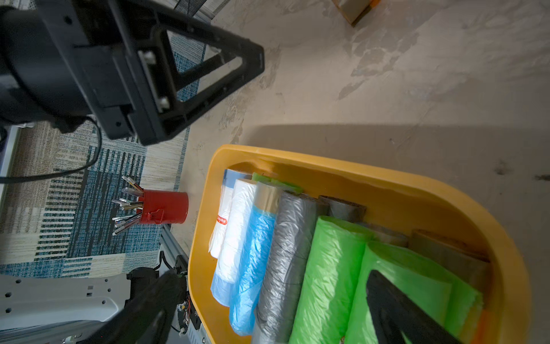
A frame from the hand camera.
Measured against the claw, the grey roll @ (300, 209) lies right.
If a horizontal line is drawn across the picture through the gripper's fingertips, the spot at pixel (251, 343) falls below it.
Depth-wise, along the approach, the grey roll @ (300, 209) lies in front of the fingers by 7.7cm.
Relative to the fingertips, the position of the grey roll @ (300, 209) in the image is higher.
